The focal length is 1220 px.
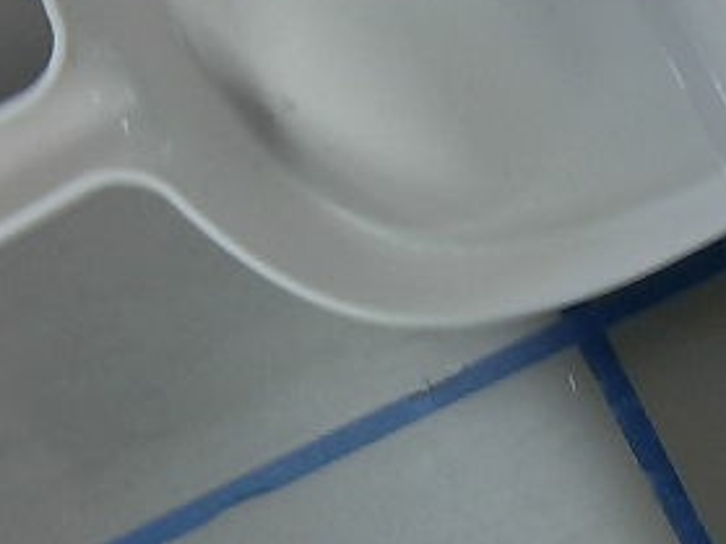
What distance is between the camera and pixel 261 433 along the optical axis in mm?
412

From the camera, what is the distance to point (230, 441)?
0.414 meters

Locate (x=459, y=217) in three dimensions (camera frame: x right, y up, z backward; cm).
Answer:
(3.0, 1.7, -38.3)

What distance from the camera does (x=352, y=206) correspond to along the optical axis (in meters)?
0.388

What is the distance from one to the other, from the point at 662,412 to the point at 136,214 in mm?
182

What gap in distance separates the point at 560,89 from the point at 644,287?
0.069m

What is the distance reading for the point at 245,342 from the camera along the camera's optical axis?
0.406 meters

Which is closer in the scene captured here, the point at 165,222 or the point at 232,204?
the point at 232,204

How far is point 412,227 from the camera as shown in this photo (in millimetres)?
385

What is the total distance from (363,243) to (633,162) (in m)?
0.088

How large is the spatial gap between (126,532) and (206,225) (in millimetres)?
135

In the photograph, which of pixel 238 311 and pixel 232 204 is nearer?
pixel 232 204

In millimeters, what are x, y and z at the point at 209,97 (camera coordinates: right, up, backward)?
(-46, 53, -387)

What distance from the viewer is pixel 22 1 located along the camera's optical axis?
0.392 meters

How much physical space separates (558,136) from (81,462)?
0.633ft

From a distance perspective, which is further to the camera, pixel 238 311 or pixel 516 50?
pixel 238 311

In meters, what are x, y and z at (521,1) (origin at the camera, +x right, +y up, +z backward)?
(0.048, 0.082, -0.370)

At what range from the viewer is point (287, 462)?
1.355 feet

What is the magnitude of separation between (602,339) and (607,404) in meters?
0.022

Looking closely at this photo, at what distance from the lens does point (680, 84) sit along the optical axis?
0.368 m

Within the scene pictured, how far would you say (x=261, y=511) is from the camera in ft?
1.372
